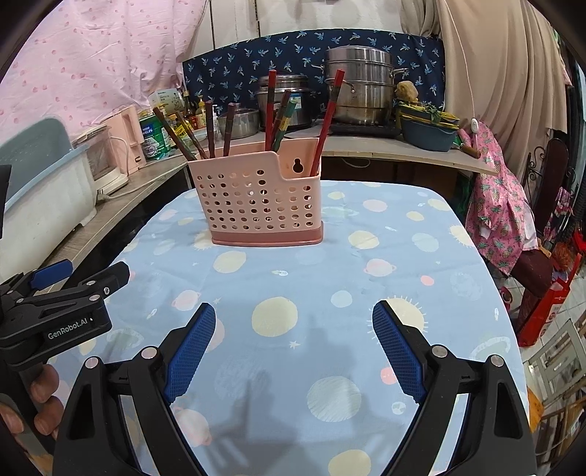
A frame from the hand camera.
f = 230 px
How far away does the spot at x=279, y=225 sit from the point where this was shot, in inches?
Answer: 13.0 in
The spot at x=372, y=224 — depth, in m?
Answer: 0.369 m
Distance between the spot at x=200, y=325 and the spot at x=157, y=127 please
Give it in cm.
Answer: 95.6 cm
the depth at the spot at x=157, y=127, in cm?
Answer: 71.0 cm
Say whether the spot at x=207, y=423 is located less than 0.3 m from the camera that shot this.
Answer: yes
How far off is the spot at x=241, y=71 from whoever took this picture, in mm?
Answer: 944 mm
